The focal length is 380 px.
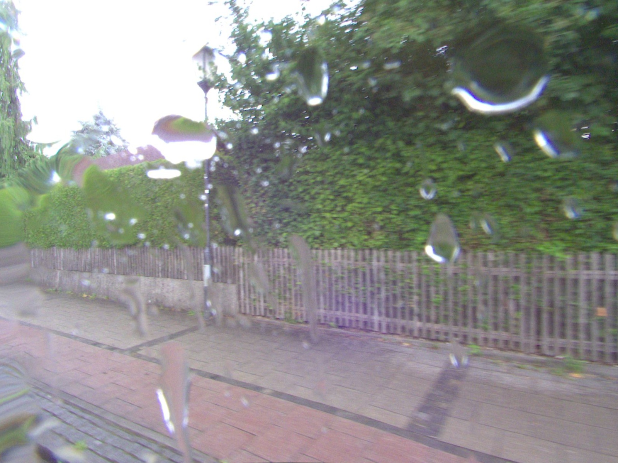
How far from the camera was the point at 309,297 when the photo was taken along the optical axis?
5.18 m

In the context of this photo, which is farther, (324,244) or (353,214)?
(324,244)

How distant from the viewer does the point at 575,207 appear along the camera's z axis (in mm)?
3816

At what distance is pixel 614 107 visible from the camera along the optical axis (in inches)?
143

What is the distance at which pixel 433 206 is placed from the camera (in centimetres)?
439

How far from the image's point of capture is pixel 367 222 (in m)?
4.89

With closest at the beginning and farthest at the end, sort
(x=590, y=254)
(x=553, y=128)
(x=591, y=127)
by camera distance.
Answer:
(x=590, y=254) → (x=553, y=128) → (x=591, y=127)

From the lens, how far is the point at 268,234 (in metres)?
5.59

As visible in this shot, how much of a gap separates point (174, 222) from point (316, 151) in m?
2.92

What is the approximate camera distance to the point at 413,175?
467cm

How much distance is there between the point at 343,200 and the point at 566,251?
2407mm

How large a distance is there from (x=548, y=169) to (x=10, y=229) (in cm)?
1315

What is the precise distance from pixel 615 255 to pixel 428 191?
177 cm

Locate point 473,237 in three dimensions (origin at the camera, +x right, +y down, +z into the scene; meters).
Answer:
(1.75, 0.06, 4.17)

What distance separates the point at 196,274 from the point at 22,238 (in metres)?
7.24

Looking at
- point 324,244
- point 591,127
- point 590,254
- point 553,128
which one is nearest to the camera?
point 590,254

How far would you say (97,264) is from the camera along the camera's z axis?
8169mm

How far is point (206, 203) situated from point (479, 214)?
3.92 m

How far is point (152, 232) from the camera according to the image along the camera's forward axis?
271 inches

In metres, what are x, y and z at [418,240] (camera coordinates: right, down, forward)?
(1.30, 0.10, 4.60)

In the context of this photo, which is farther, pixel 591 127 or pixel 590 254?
pixel 591 127

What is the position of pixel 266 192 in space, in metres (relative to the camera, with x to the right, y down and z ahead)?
(-0.64, -0.56, 5.63)
